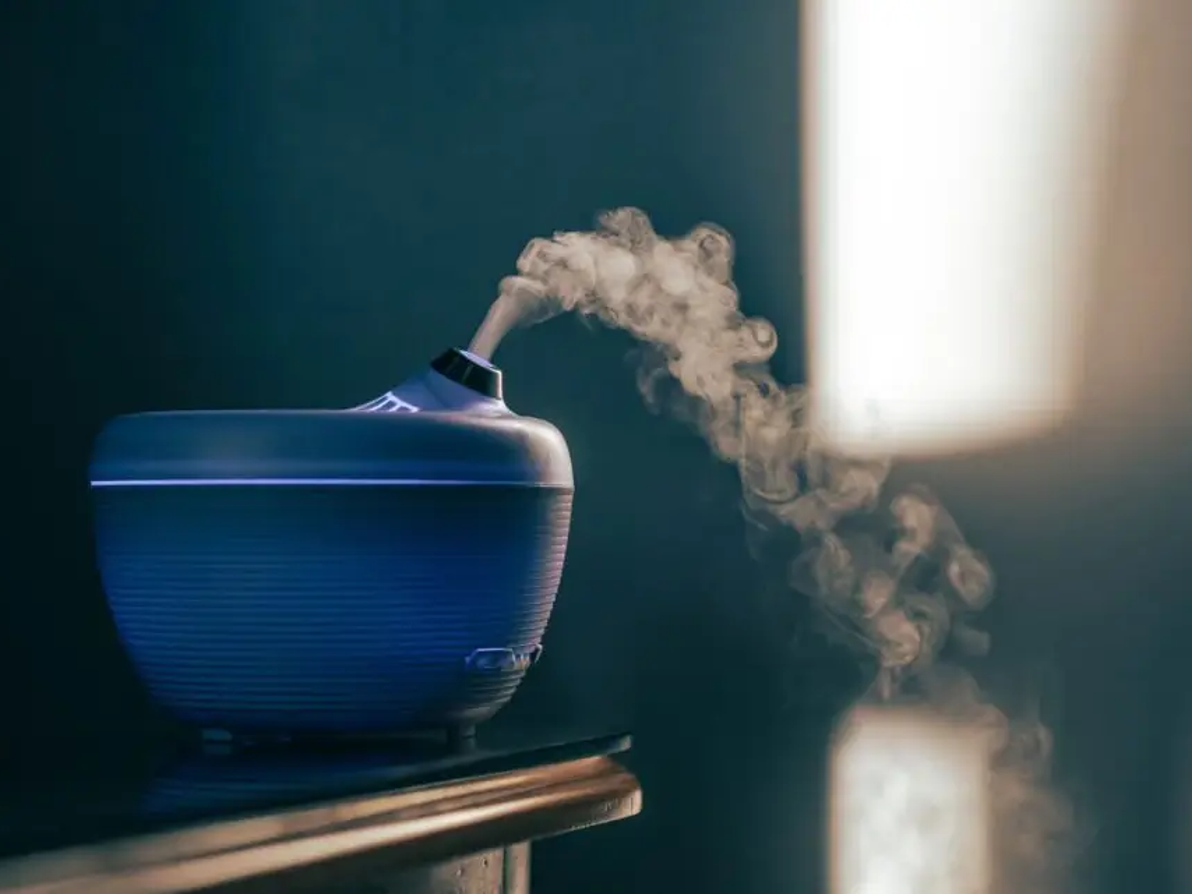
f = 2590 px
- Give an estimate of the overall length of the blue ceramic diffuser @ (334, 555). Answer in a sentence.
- The physical length of the blue ceramic diffuser @ (334, 555) comes to roughly 17.0 cm.
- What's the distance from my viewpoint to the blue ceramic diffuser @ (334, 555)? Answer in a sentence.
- The blue ceramic diffuser @ (334, 555) is at a depth of 93.1 cm.
